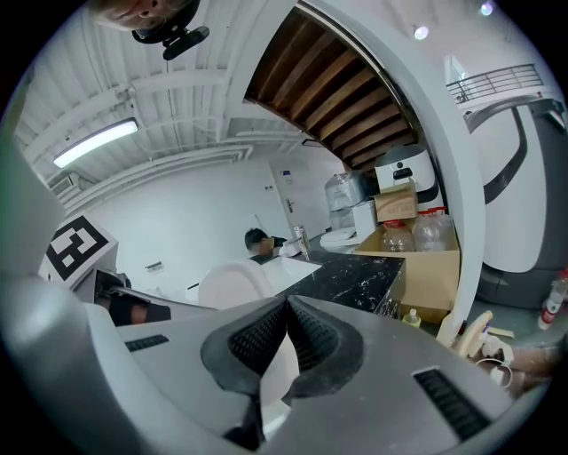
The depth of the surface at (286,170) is 3.13 m.
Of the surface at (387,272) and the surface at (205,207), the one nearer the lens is the surface at (387,272).
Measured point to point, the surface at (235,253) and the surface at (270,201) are 1.30 m apart.
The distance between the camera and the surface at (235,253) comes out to 2.42 m.
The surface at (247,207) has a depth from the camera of 2.60 m.
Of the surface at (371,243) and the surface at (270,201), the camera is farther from the surface at (270,201).
